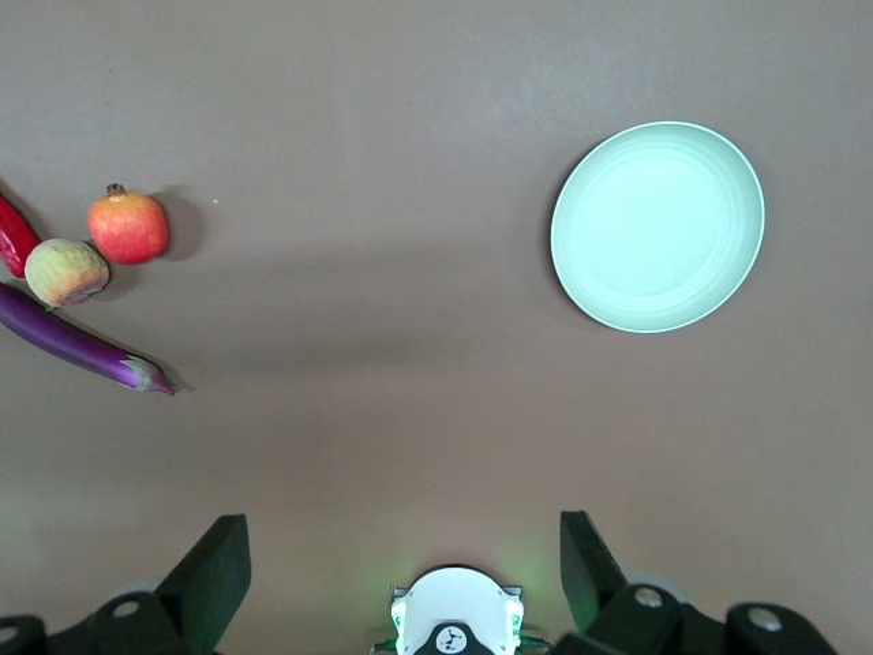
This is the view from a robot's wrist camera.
[request] If only the right half of the picture were blacked out, would the green plate at <659, 217> be mostly blacked out too?
[reply] yes
[request] Which way should the gripper drift, left or right, to bump into the purple eggplant?
[reply] left
[request] To set a cup down as far from the purple eggplant as possible, which side of the image should it go on, right or left?
[reply] right
[request] Which way should the gripper drift, right or left, to steer clear of the red chili pepper at <19, 239>?
[reply] right
